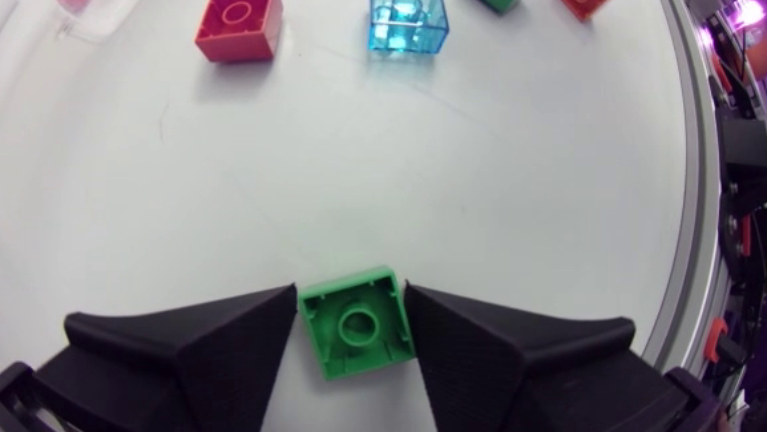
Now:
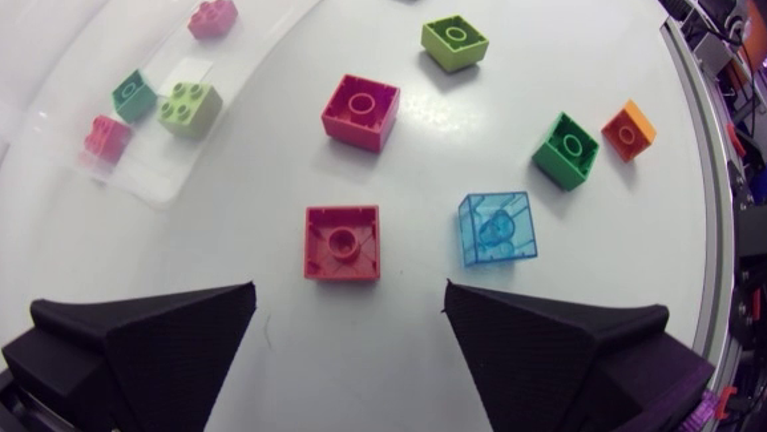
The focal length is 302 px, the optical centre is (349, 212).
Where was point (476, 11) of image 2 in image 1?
out of view
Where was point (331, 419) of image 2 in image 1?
[205, 216]
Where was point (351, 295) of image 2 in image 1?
[244, 74]
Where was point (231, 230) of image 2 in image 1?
[152, 38]
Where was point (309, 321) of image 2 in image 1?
[199, 102]
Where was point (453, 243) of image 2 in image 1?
[360, 31]
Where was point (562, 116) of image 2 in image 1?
out of view
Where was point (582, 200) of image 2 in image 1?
[523, 27]
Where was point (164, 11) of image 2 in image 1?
out of view
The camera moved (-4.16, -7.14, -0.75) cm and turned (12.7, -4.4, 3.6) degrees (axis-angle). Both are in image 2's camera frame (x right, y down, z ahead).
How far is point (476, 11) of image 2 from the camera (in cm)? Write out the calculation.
Match in image 1: out of view, so can't triangulate
Depth ≈ 19.3 cm
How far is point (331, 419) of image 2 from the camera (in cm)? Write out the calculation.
Match in image 1: (205, 216)
Lens distortion: too large to triangulate
Depth ≈ 12.4 cm
